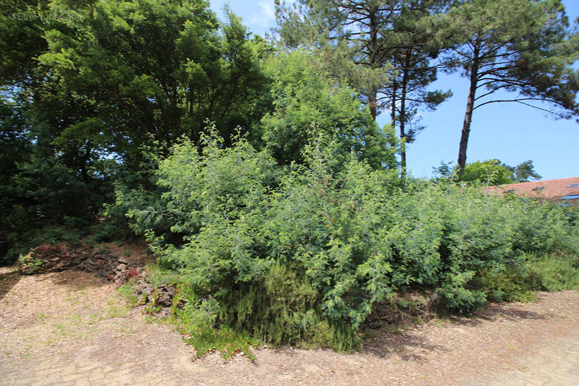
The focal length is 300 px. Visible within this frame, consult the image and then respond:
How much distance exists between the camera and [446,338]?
459 cm

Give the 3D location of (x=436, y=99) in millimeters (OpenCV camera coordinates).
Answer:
(8304, -5277, 17047)

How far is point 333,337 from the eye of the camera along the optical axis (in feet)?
13.3

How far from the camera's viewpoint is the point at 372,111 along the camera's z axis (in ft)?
46.8

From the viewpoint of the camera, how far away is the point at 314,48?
10.7 metres

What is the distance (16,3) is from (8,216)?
6.38m

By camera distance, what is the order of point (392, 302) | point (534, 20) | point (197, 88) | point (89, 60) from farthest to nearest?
point (534, 20)
point (197, 88)
point (89, 60)
point (392, 302)

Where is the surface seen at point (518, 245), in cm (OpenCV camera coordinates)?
(632, 146, 832)

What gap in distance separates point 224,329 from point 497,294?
556 centimetres

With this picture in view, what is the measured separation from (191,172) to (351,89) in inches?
255

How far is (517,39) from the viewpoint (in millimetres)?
12375

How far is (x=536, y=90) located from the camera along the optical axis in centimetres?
1370

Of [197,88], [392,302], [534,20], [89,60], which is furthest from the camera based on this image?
[534,20]

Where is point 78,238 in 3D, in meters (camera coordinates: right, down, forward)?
(-5.13, 1.11, 7.35)

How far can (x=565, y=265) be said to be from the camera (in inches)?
325

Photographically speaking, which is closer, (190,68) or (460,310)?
(460,310)

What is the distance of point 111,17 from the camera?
300 inches

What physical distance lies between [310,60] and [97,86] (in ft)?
19.4

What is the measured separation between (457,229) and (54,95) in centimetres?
1146

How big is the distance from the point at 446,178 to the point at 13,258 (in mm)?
10363

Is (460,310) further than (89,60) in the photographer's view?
No

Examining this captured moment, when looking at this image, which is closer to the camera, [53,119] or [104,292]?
[104,292]

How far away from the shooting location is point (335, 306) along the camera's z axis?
13.6 feet
